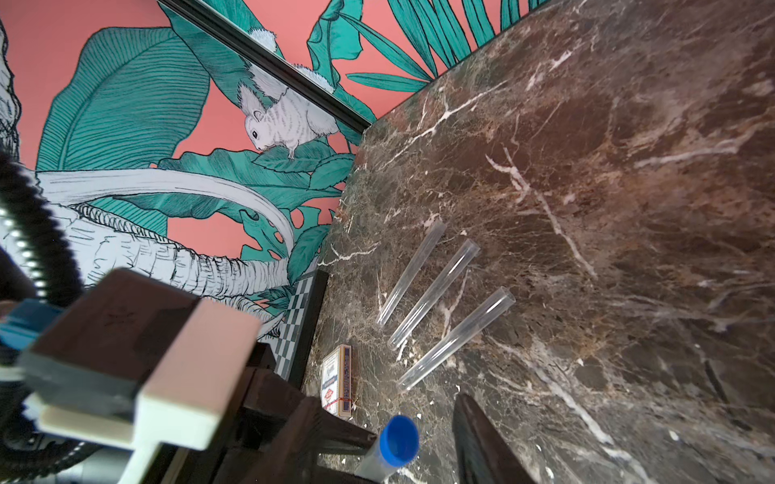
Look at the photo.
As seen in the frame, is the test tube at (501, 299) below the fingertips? no
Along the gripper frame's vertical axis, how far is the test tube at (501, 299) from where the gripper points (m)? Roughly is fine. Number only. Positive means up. -0.04
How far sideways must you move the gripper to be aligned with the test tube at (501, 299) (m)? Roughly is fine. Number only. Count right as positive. 0.09
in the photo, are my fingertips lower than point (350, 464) no
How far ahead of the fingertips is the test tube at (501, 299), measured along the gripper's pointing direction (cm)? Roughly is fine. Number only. 11
